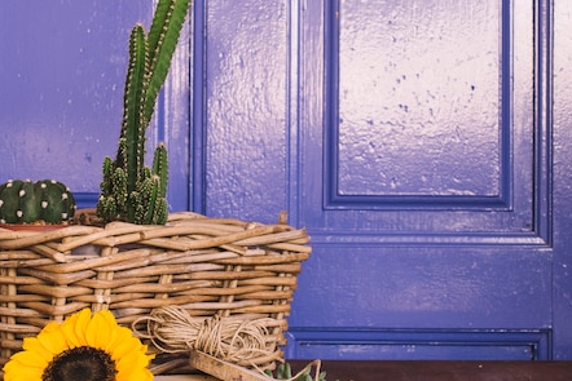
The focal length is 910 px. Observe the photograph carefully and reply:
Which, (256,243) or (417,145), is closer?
(256,243)

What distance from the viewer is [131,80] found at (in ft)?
3.63

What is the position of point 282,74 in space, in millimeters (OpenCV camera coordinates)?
(-5, -194, 1519)

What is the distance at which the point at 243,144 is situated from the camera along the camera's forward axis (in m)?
1.52

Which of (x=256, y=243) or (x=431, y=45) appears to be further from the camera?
(x=431, y=45)

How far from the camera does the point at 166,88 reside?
1.51m

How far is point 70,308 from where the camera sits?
1.03m

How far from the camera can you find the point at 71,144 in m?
1.51

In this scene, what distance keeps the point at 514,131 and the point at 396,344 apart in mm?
403

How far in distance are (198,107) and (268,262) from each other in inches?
18.1

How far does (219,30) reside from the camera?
152 centimetres

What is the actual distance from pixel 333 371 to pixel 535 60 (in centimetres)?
61

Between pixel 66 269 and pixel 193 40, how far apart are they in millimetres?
609

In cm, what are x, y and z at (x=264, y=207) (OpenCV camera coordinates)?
(-4, 3, 152)

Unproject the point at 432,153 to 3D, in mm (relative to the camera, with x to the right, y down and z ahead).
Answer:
(243, -62, 1517)

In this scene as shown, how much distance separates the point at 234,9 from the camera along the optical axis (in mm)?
1518

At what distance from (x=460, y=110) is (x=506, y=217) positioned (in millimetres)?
194

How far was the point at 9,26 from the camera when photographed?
1.51 meters

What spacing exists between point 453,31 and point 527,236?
36 centimetres

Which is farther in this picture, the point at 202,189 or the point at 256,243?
the point at 202,189

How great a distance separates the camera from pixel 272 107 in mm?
1520
